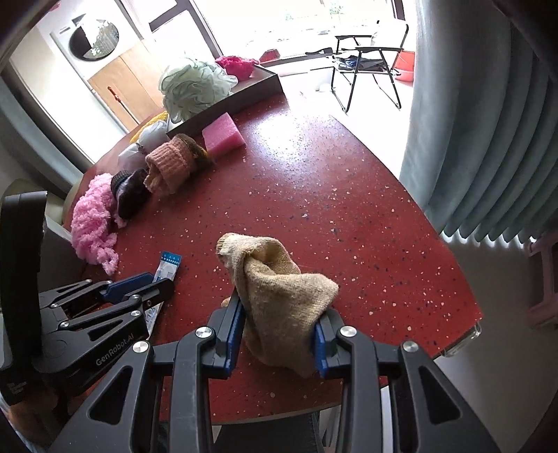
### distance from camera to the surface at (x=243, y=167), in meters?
0.226 m

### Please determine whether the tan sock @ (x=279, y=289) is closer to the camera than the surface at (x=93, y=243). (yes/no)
yes

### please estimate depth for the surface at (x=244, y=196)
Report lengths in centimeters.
20.4 cm

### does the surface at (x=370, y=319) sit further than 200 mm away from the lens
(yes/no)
no

